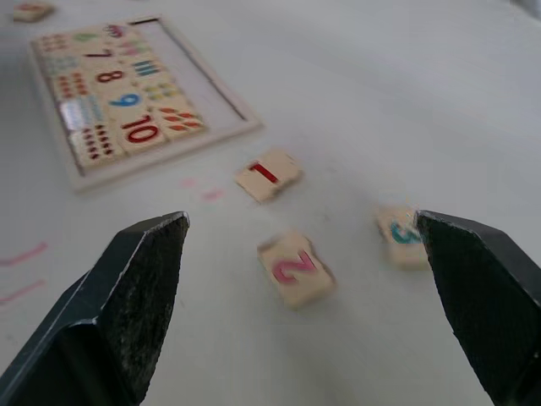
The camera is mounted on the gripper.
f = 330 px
How far back is pixel (44, 66) relative to pixel (120, 339), as seen by the camera, in inches?
Answer:
8.2
Tell me the distance between pixel (44, 66) and pixel (120, 339). (Unit: inches)
Answer:
11.6
Compute the depth of pixel (167, 52) in camera coordinates. (Unit: inches)
Answer:
11.6
please estimate depth for pixel (269, 296)
(Unit: inches)
Answer:
6.4
Find out if pixel (151, 349) is farther than 2.3 inches from the camera
Return a boolean.
Answer:
True
Where along the depth axis is pixel (252, 282), counting from the camera, in inches?
Answer:
6.6
Please compute the straight-line distance between pixel (227, 202) and pixel (269, 296). (Unit: inches)
Answer:
2.5
What distance separates pixel (227, 202) from the camera, in inches?
Answer:
7.8
